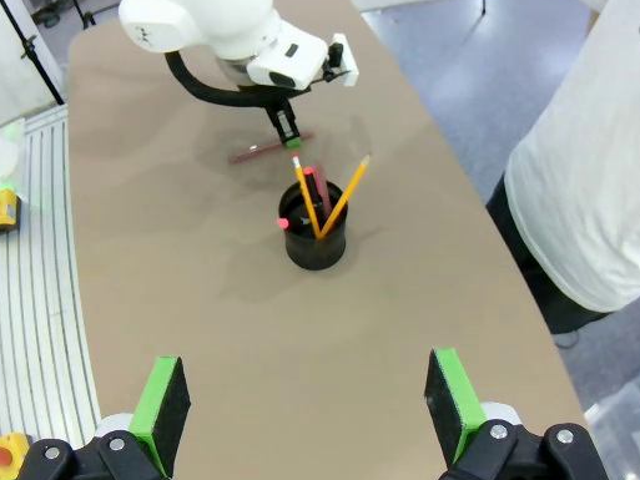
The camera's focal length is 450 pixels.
Nearer to camera: pixel x=381, y=213, or the holder at x=311, y=242?
Answer:
The holder at x=311, y=242.
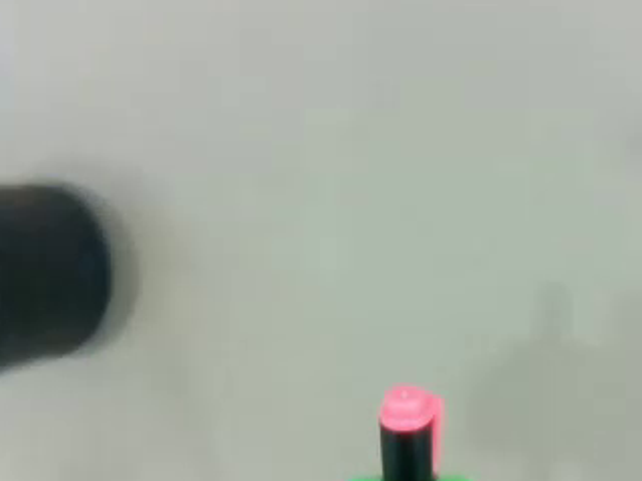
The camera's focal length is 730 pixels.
Nearer to camera: pixel x=5, y=45, or the dark pen at x=405, y=459?
Answer:
The dark pen at x=405, y=459.
